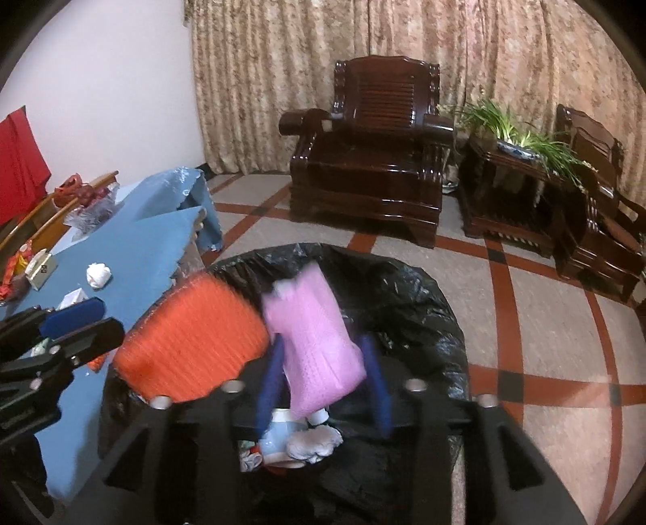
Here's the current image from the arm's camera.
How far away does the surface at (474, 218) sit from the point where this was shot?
1140 millimeters.

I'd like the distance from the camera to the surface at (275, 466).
234 millimeters.

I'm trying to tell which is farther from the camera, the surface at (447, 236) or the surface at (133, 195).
The surface at (447, 236).

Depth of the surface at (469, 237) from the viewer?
1197 millimeters.

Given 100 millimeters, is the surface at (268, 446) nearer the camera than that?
No.

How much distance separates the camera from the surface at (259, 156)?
2114 millimeters.

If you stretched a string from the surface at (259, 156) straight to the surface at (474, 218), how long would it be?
1906 millimeters.

